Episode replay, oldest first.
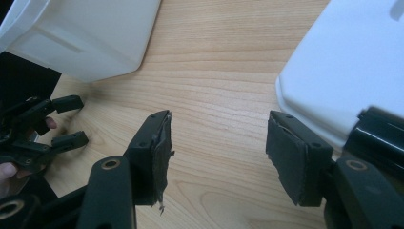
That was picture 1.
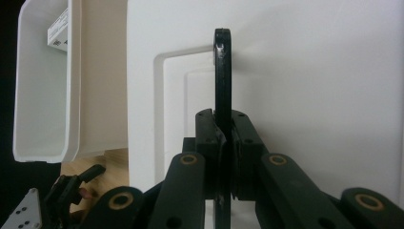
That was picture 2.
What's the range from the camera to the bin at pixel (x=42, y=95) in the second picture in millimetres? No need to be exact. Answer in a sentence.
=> In camera coordinates, the bin at pixel (x=42, y=95) in the second picture has a depth of 335 millimetres.
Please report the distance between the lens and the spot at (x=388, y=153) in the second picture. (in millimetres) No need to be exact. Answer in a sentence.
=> The spot at (x=388, y=153) in the second picture appears at a camera distance of 87 millimetres.
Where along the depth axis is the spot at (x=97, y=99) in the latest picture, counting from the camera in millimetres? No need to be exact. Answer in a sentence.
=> In camera coordinates, the spot at (x=97, y=99) in the latest picture has a depth of 239 millimetres.
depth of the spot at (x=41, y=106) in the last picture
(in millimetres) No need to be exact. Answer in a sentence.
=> The spot at (x=41, y=106) in the last picture lies at roughly 333 millimetres from the camera.
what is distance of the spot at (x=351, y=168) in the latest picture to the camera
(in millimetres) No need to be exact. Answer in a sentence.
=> The spot at (x=351, y=168) in the latest picture appears at a camera distance of 94 millimetres.
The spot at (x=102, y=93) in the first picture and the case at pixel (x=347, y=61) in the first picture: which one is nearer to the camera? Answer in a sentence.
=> Of the spot at (x=102, y=93) in the first picture and the case at pixel (x=347, y=61) in the first picture, nearest the camera position is the case at pixel (x=347, y=61) in the first picture.
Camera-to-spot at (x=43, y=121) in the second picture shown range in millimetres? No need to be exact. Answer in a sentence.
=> The spot at (x=43, y=121) in the second picture shown appears at a camera distance of 332 millimetres.
